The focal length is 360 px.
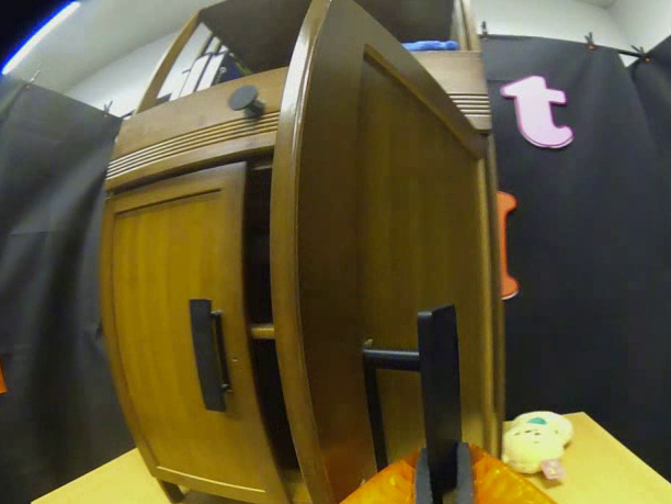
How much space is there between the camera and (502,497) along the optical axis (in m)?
0.075

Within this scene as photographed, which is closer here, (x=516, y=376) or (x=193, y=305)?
(x=193, y=305)

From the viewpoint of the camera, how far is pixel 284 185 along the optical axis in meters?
0.140

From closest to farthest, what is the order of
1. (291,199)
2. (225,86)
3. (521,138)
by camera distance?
(291,199) < (225,86) < (521,138)

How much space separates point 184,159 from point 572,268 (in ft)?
3.187

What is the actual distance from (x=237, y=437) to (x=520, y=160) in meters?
1.043

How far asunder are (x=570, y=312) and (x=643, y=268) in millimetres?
280

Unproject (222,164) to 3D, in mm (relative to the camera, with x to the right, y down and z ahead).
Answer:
(-153, -130, 432)

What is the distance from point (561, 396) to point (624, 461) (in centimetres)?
37.3

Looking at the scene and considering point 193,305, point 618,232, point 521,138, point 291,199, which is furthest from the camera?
point 521,138

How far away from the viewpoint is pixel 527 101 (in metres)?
0.930

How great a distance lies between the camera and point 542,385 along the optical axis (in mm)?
812

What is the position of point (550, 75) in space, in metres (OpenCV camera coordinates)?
(0.681, -0.757, 0.930)

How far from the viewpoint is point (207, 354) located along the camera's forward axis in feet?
1.227

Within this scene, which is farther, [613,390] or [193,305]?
[613,390]

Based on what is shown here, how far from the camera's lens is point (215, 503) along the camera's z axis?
50.3cm

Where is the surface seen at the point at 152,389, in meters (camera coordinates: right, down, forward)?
(-0.288, 0.206, 0.436)

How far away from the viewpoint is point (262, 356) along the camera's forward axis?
1.476ft

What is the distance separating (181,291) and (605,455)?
88.9 cm

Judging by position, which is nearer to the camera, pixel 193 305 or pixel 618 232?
pixel 193 305

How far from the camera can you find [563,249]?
0.841 m

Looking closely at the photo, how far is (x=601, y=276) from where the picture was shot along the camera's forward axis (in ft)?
2.561

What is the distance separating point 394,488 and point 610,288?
1.005 meters
